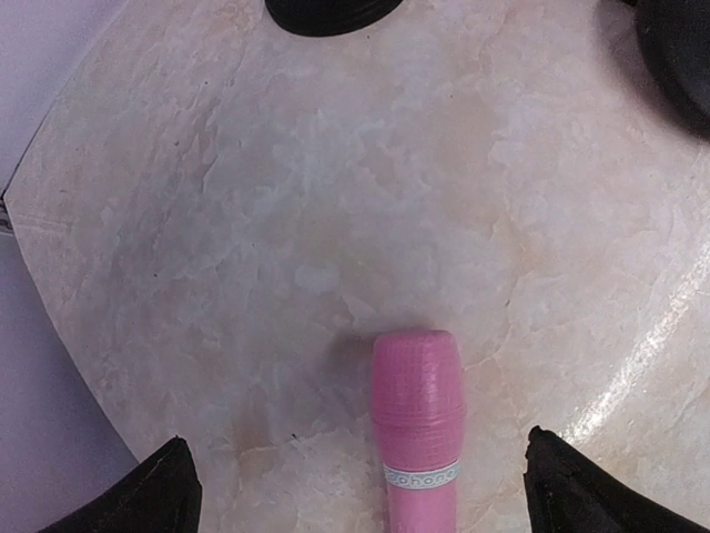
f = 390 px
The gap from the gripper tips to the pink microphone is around 0.077m.
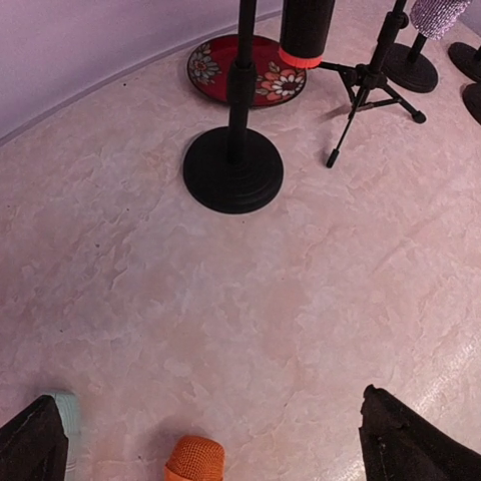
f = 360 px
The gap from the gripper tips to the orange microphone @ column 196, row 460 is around 0.183m.
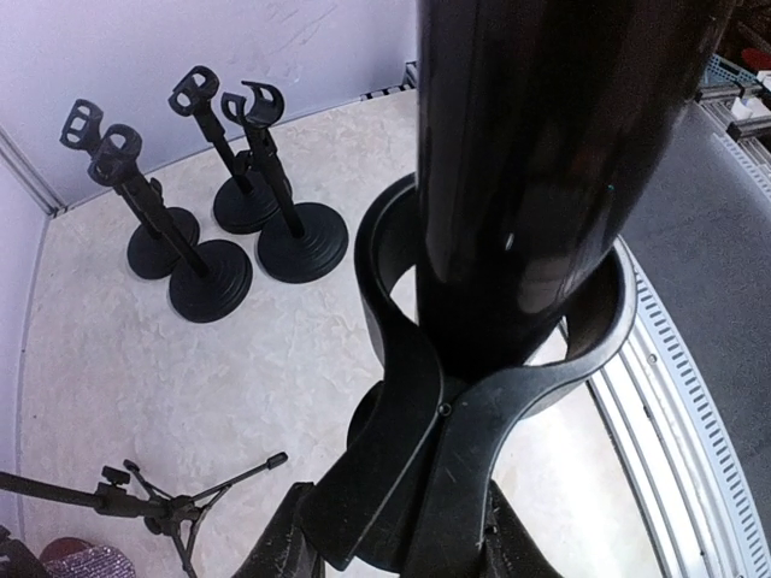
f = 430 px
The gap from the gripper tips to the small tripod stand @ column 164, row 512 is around 0.303m.
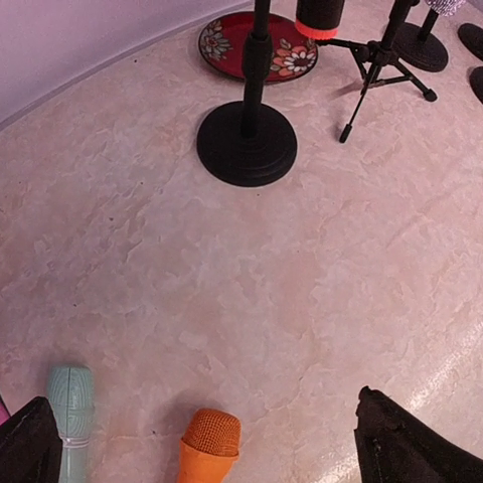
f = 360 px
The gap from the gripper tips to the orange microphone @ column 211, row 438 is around 0.176m.
